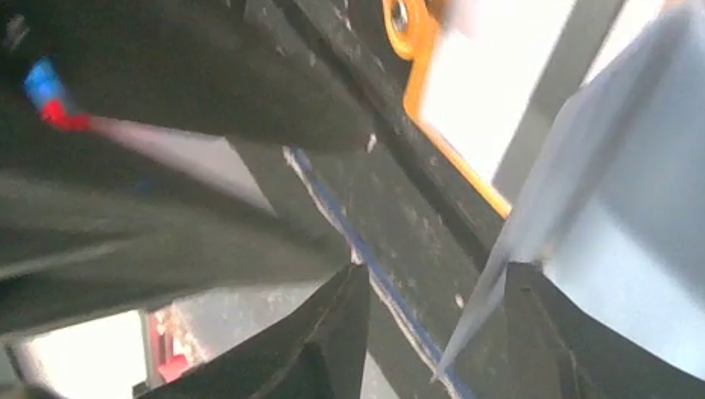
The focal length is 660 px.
The point at (448, 23) has a depth from the camera of 7.7 in.
The image puts the point at (462, 307) at a depth of 10.6 in.
The estimated distance from the point at (462, 307) to the point at (448, 23) is 4.8 in.
The z-distance from the camera to the point at (315, 43) is 11.5 in.
